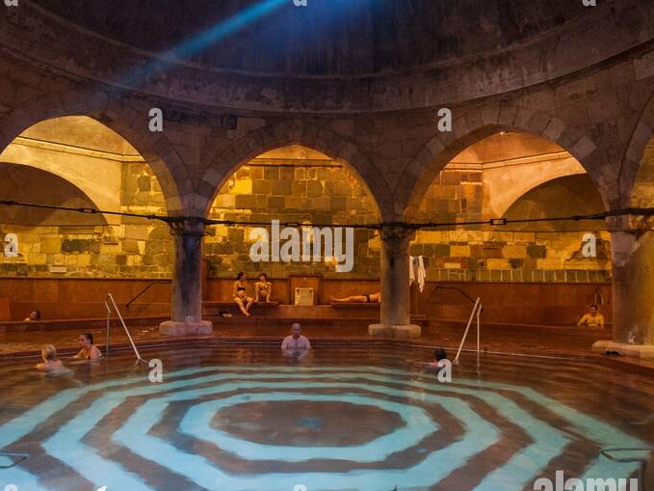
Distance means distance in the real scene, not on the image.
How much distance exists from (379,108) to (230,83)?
121 inches

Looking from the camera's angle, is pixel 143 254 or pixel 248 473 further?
pixel 143 254

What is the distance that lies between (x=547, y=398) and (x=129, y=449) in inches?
184

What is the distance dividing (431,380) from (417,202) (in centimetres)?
491

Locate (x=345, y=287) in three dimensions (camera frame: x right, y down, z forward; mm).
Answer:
(496, 1255, 16149)

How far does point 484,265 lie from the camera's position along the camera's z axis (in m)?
16.8

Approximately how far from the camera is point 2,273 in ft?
51.9

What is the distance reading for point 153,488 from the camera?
375 cm

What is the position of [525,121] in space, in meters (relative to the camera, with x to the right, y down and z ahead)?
(3.53, -2.18, 10.51)

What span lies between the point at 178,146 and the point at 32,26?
10.3 ft

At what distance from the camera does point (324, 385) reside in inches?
289

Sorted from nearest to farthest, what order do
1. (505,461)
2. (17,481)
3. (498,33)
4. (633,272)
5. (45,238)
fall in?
(17,481) → (505,461) → (633,272) → (498,33) → (45,238)

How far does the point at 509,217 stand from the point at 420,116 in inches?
280

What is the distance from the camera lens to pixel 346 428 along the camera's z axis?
530cm

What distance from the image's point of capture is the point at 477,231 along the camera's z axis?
1676 cm

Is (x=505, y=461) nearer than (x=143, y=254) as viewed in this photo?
Yes

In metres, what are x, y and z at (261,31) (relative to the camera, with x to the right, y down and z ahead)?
(-1.37, -4.35, 11.94)

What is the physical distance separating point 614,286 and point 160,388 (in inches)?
285

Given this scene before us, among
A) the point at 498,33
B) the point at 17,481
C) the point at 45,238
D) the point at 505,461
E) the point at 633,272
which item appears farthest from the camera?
the point at 45,238

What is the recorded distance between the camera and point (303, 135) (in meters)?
11.9

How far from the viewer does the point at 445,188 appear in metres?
17.0

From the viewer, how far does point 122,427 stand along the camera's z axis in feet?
16.9

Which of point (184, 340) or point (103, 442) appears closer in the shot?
point (103, 442)
